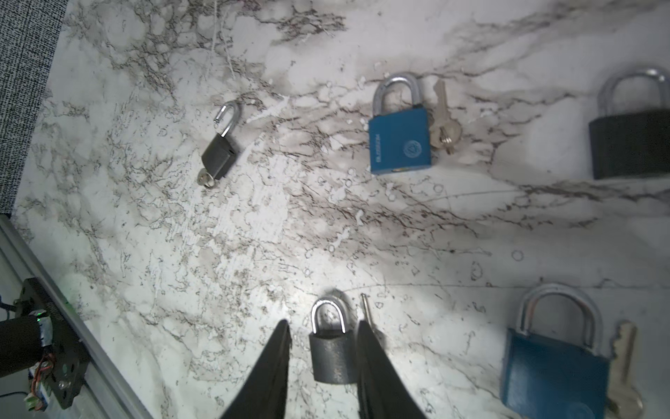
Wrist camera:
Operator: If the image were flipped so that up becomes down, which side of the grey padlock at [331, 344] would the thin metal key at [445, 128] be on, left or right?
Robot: right
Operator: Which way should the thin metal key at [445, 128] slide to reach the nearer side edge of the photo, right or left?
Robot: right
